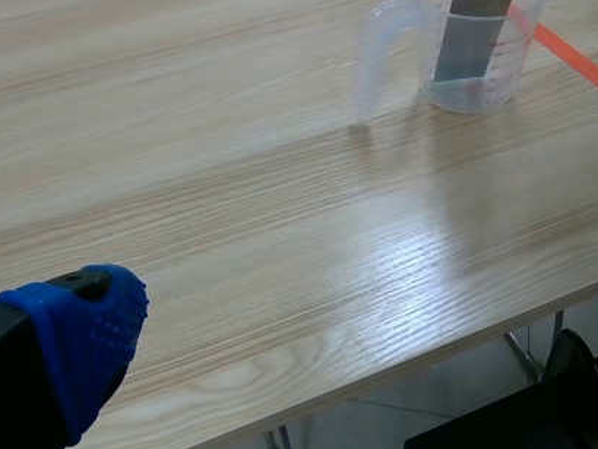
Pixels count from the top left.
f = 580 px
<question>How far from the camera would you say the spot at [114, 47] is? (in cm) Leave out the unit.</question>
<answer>55.9</answer>
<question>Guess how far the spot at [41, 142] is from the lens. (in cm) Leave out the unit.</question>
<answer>46.6</answer>
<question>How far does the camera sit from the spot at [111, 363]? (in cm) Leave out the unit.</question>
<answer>10.4</answer>
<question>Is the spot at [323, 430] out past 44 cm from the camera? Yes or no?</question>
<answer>Yes</answer>
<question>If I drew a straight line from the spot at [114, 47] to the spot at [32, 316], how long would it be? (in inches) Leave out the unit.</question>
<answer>20.5</answer>
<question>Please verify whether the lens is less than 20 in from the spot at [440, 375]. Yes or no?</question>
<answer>No</answer>
